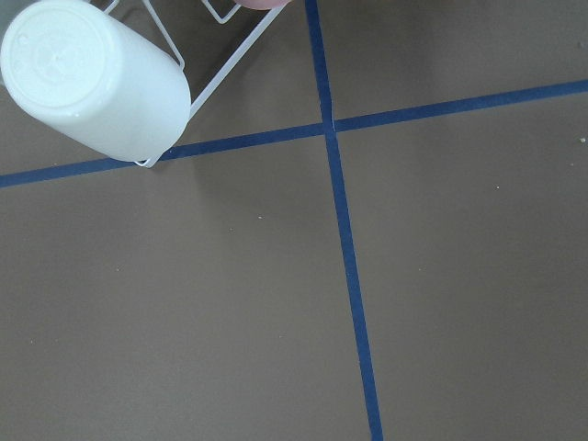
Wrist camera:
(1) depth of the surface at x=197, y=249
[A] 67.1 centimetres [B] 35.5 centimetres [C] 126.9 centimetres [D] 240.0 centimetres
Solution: B
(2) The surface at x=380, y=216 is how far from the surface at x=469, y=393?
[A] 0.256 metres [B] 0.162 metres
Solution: B
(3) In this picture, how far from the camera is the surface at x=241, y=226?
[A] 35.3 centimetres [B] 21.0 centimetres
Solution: A
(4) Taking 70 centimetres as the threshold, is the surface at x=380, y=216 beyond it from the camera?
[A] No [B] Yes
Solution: A
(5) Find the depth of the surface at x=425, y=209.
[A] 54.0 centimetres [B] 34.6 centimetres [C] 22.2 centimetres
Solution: B
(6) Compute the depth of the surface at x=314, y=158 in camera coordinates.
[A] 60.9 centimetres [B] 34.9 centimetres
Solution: B
